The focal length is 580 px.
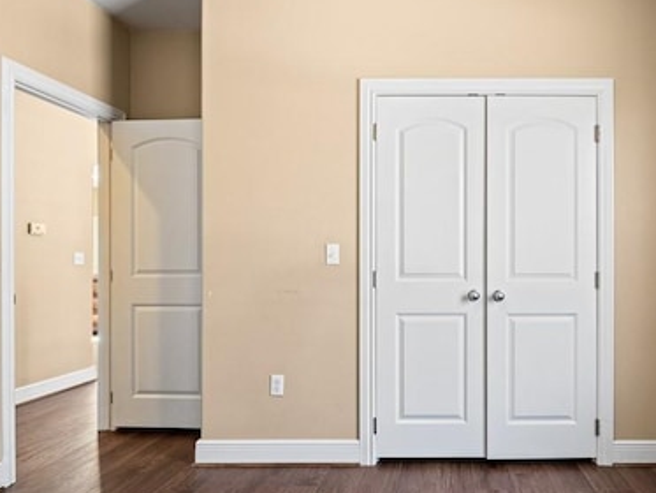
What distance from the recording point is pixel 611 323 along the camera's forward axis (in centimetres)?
306

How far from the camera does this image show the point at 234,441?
3.30 meters

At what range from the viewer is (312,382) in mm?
3276

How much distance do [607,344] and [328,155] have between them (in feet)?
6.25

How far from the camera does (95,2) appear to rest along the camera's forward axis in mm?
3931

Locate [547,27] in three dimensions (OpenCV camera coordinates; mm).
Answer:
(1251, -1240, 3189)

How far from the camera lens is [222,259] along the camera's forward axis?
3374 millimetres

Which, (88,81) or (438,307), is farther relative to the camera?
(88,81)

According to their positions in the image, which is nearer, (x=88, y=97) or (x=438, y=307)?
(x=438, y=307)

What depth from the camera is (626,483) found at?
9.06ft

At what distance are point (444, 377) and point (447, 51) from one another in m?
1.85

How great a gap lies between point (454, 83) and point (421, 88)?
190mm

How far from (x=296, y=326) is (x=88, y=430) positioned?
187cm

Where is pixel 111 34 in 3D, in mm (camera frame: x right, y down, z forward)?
(-1421, -1411, 4119)

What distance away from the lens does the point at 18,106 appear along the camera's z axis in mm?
5081

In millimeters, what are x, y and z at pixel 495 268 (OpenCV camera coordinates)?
(947, 124, 3155)

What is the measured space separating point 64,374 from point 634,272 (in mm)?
4810

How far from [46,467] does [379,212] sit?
235 centimetres

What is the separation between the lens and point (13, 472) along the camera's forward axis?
314 cm

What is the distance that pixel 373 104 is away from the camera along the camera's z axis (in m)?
3.28

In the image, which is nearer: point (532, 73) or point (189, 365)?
point (532, 73)
